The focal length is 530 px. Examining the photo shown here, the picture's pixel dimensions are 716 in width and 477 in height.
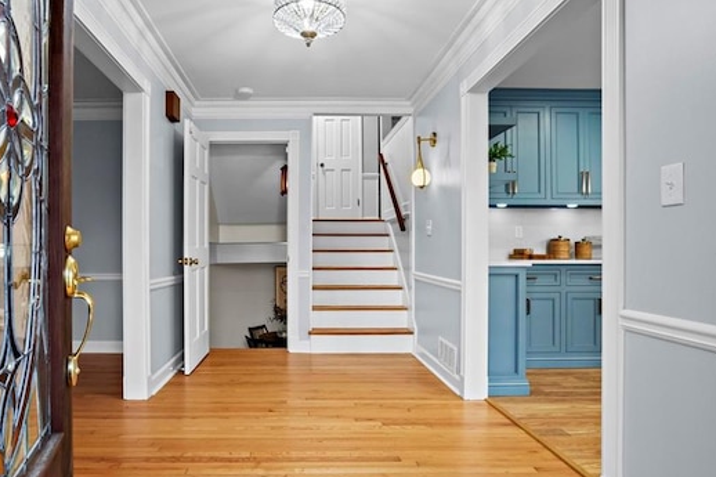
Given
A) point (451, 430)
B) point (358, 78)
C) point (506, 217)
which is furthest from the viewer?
point (506, 217)

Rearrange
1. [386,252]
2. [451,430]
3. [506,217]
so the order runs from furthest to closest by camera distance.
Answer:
[386,252]
[506,217]
[451,430]

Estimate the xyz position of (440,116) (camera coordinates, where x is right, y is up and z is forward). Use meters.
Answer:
(0.63, 0.94, 4.12)

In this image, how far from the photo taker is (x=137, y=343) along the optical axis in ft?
10.8

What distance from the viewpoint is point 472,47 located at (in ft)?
10.9

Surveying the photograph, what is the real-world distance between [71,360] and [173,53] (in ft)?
10.6

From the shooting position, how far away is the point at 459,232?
356cm

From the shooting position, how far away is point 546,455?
250cm

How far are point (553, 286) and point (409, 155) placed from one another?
1883 mm

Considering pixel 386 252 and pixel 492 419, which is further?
pixel 386 252

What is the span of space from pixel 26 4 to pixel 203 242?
395cm

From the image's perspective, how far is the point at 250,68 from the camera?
3910mm

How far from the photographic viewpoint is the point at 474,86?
132 inches

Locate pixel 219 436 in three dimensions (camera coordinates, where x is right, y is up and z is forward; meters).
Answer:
(-0.72, -1.02, 2.66)

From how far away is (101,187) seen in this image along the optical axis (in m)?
4.93

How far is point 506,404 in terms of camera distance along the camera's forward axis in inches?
131

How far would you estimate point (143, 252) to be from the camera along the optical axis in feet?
10.9

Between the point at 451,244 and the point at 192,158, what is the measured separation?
2085 millimetres

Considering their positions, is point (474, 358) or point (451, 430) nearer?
point (451, 430)

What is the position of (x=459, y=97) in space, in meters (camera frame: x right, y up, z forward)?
(0.68, 0.95, 3.62)

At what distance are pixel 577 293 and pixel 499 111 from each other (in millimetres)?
1662

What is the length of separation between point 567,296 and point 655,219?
9.42ft

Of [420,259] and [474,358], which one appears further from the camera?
[420,259]
